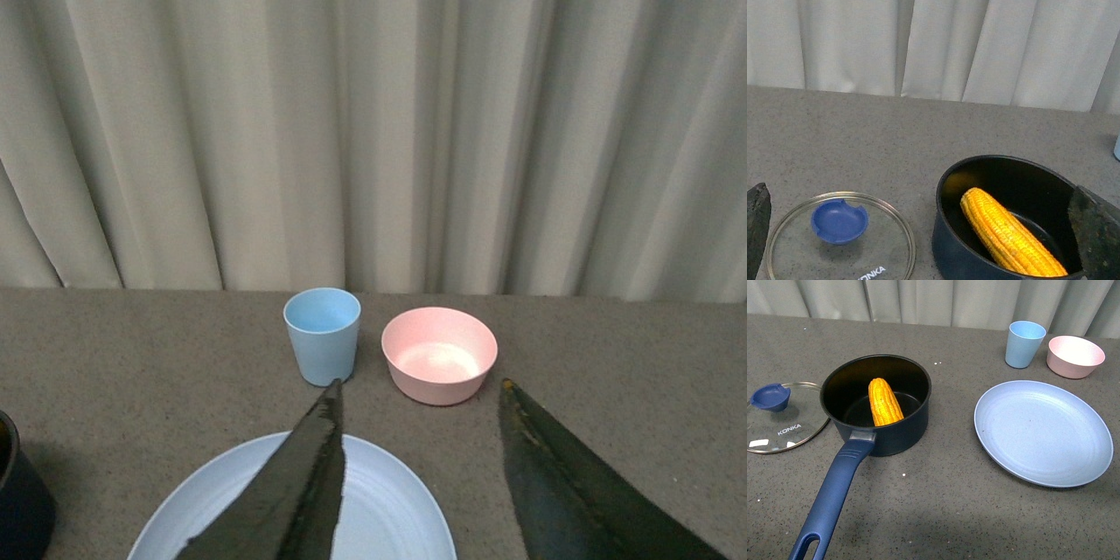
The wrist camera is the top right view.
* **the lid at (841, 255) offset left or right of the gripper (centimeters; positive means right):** -5.8
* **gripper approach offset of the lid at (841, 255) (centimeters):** 20.1
